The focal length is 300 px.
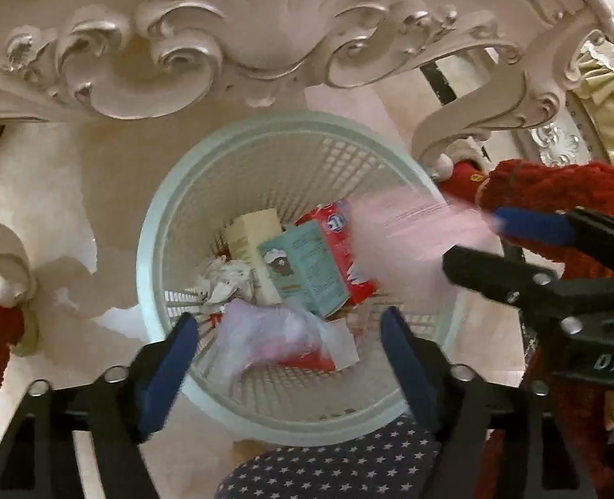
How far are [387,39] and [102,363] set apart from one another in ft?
1.581

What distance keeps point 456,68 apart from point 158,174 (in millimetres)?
862

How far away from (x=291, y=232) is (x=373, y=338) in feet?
0.447

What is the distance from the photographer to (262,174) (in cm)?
25.9

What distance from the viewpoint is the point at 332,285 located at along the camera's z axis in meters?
0.266

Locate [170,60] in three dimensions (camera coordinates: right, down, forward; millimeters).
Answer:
(-60, -85, 101)

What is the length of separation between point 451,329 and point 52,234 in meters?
0.523

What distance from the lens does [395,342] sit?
97 millimetres

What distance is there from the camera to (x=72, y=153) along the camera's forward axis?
35.0 cm

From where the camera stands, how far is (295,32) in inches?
4.32

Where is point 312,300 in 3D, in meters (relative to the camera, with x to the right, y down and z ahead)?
(0.005, 0.046, 0.261)

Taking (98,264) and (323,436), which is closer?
(323,436)

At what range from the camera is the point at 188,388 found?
154 mm

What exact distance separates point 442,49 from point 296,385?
305mm

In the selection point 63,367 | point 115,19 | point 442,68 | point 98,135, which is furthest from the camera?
point 442,68

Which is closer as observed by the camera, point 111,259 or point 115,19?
point 115,19

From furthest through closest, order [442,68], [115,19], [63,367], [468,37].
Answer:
[442,68] → [63,367] → [468,37] → [115,19]

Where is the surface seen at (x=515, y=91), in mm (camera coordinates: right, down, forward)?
(258, -187, 251)

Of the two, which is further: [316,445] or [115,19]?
[316,445]

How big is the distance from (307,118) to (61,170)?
1.365 feet

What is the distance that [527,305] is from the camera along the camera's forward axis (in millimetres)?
80

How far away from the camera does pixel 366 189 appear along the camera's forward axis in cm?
27.4

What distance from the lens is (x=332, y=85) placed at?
0.166m
